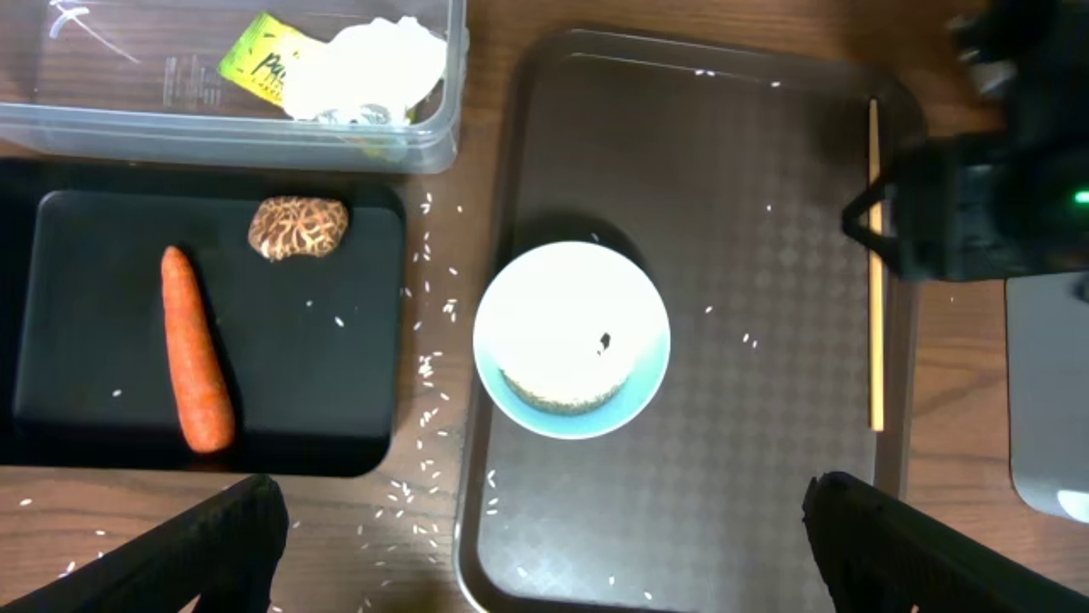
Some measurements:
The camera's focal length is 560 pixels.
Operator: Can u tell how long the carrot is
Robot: 136 millimeters
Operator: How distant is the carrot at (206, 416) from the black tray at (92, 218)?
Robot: 163 millimeters
